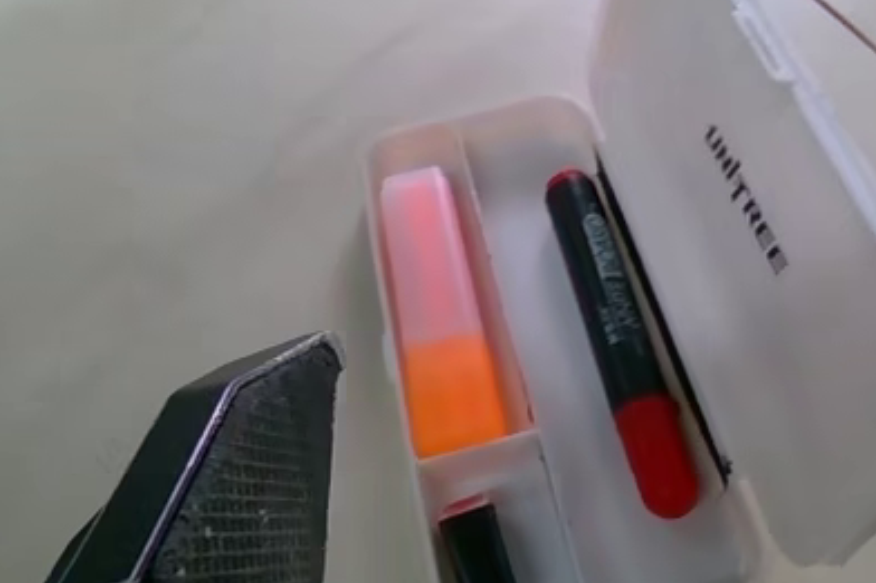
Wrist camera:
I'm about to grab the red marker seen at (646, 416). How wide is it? Around 1.7 centimeters.
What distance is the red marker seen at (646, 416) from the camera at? Around 25.2 centimeters.
